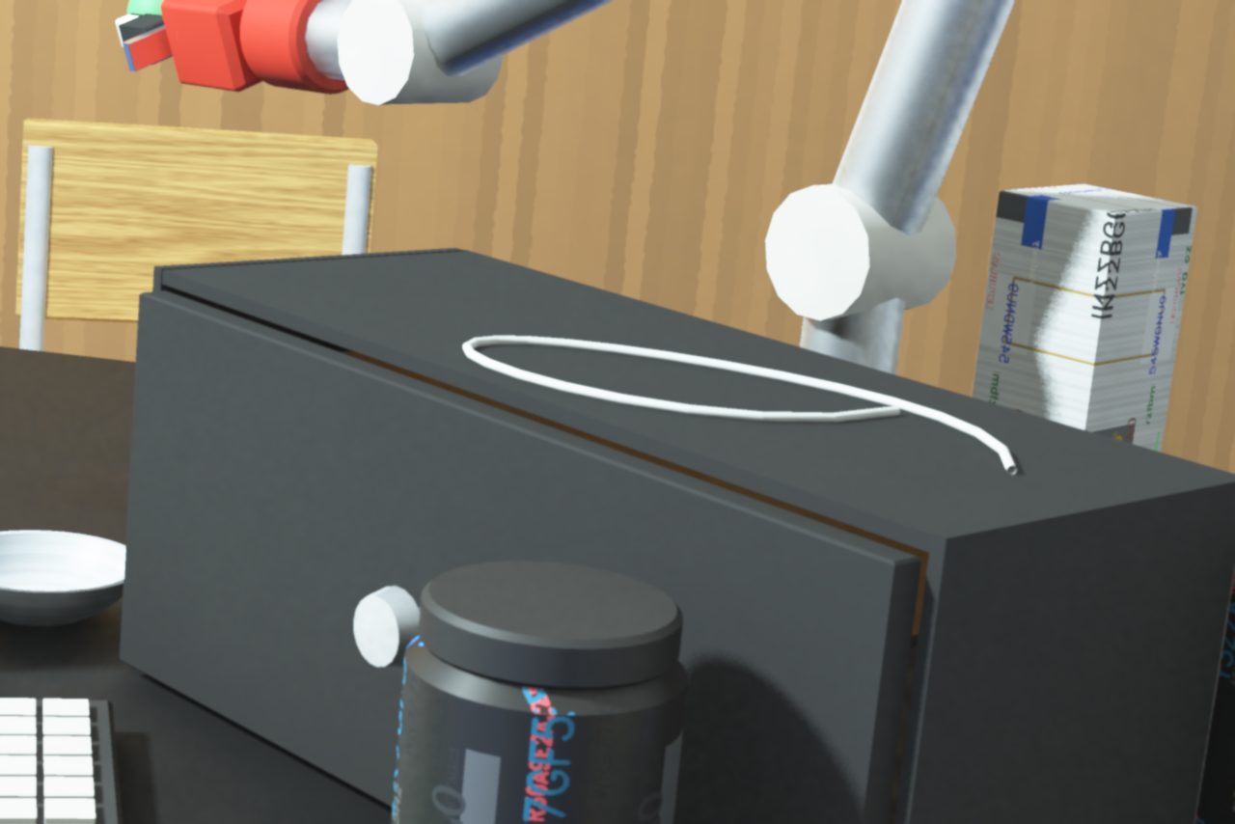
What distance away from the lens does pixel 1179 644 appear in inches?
32.46

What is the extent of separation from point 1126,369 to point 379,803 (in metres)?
0.472

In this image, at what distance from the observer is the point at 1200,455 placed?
4.570 meters

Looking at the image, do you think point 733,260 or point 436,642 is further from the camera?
point 733,260

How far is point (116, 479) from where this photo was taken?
51.36 inches

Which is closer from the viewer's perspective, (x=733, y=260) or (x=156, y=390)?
(x=156, y=390)

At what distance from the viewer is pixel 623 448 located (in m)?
1.029

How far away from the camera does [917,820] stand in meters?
0.747

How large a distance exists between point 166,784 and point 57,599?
0.516 ft

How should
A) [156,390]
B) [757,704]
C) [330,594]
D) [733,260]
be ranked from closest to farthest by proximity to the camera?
1. [757,704]
2. [330,594]
3. [156,390]
4. [733,260]

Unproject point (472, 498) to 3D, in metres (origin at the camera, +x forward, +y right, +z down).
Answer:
(0.856, -0.048, 0.029)

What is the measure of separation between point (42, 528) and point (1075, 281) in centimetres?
50.0

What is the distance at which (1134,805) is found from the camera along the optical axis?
828 mm

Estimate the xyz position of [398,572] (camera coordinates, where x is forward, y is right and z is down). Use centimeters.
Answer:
(88.8, -7.6, 5.6)

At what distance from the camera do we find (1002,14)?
1134mm

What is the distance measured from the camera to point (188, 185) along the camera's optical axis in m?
3.077

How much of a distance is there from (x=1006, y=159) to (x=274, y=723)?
352.0cm
